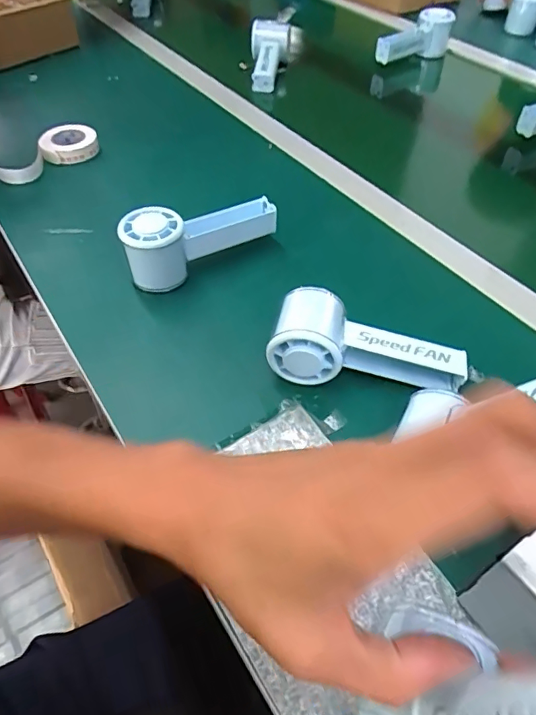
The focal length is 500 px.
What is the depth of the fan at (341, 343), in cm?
39.7
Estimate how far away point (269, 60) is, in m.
0.773
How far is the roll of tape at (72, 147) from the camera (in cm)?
62.5
